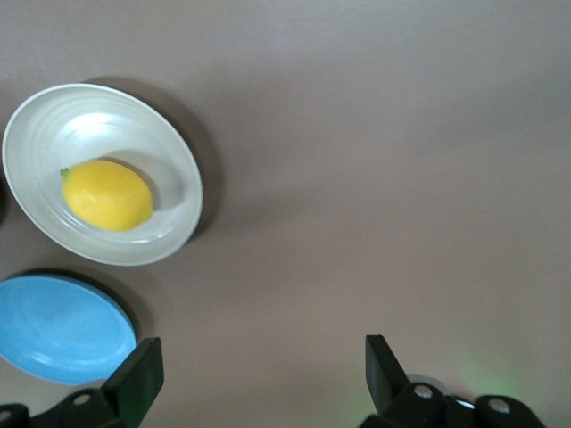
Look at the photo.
3D dist the blue plate @ x=62, y=328 to the lemon @ x=107, y=194 (cm): 28.1
the surface at x=517, y=356 depth (cm): 49.4
farther object (the lemon @ x=107, y=194 | the blue plate @ x=62, y=328): blue plate
dist the surface at x=107, y=31 to the surface at x=149, y=238 (cm): 21.2
depth to the surface at x=555, y=191 (cm): 37.2
estimated depth of the surface at x=101, y=325 (cm): 47.0
extra camera distance the surface at x=322, y=308 compared to the surface at x=107, y=31 (cm): 14.9
